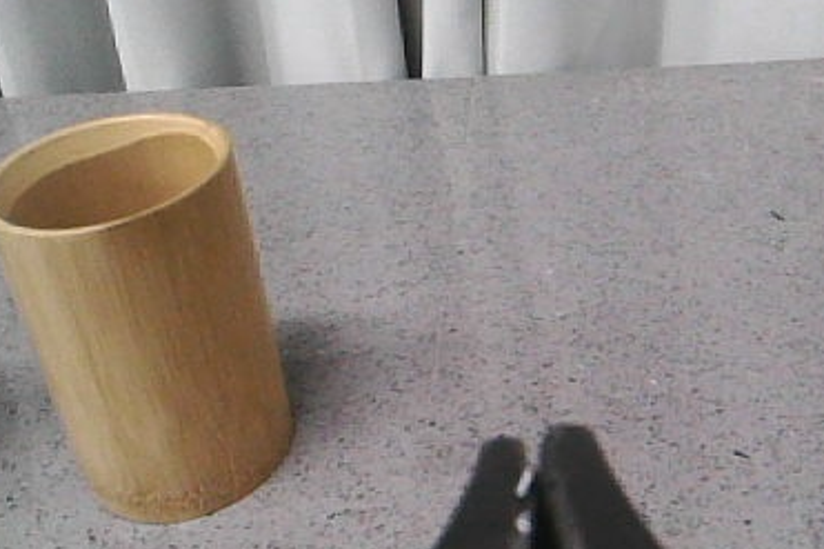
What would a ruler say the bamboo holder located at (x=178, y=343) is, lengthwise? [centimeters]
I'd say 14.8 cm.
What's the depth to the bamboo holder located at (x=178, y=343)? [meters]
Estimated at 0.364 m.
